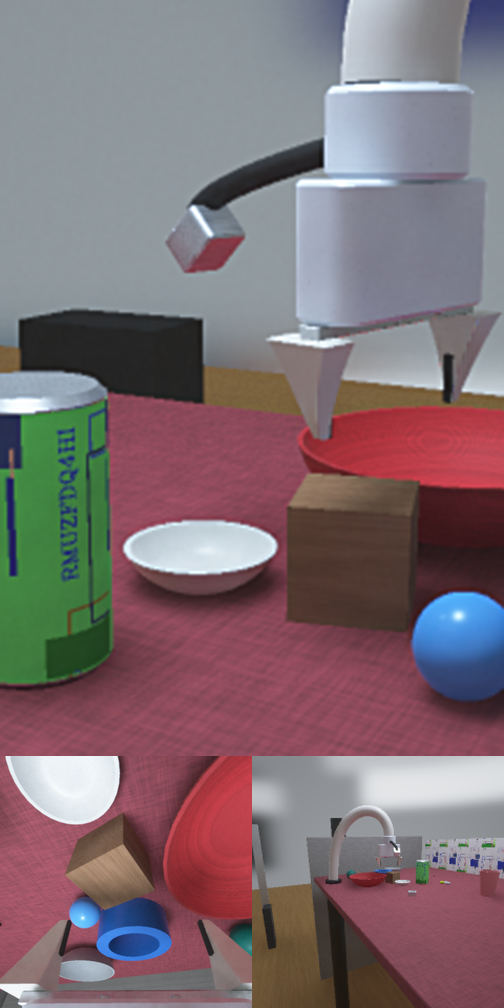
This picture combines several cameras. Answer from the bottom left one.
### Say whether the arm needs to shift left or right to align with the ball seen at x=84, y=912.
left

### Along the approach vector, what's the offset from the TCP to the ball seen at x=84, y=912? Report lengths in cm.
5.7 cm

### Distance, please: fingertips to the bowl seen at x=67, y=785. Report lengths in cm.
12.4 cm

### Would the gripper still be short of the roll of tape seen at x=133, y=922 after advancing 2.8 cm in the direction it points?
yes

